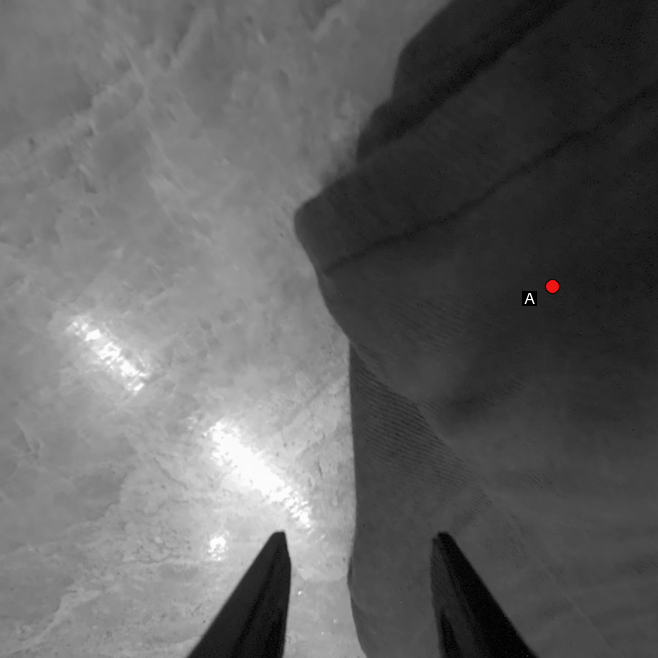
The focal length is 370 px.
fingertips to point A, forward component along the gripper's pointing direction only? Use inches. roughly 1.5 inches
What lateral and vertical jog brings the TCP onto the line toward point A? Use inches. 2.2 inches to the right, 2.1 inches up
